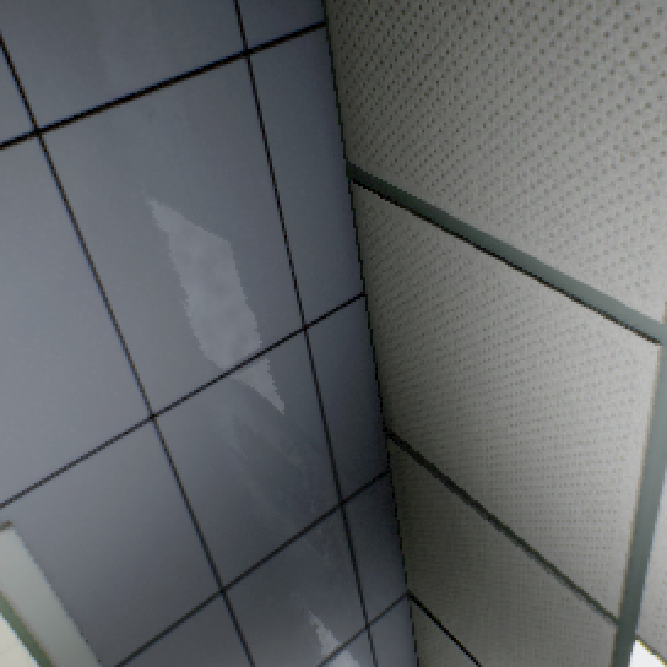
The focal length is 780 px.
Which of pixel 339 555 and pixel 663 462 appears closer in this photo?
pixel 663 462

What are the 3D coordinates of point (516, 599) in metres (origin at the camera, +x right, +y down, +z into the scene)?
(0.58, 0.83, 2.50)

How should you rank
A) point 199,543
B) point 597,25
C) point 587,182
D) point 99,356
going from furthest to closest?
1. point 199,543
2. point 99,356
3. point 587,182
4. point 597,25

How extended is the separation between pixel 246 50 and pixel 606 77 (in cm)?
84

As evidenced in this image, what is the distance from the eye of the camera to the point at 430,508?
271 centimetres

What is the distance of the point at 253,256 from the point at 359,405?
77 cm

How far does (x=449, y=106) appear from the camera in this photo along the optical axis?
1585mm

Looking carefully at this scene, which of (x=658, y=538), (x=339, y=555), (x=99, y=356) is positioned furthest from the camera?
(x=339, y=555)

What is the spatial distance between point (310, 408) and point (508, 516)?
0.67 metres

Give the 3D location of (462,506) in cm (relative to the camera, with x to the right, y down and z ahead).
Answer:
(41, 54, 249)

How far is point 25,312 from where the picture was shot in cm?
172

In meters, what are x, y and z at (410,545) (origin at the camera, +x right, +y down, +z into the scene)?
(0.30, 0.80, 3.04)

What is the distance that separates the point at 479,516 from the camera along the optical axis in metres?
2.42

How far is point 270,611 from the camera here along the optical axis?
2829 mm

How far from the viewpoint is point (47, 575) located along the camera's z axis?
2117 mm

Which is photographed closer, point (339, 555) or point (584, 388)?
point (584, 388)

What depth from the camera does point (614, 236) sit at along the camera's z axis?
4.57 feet

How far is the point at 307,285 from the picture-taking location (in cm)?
219

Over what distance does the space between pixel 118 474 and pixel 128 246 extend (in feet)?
2.13

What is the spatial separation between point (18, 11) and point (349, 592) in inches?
94.1

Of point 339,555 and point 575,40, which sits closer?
point 575,40

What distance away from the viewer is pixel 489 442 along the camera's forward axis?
7.03ft

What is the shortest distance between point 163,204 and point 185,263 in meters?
0.17
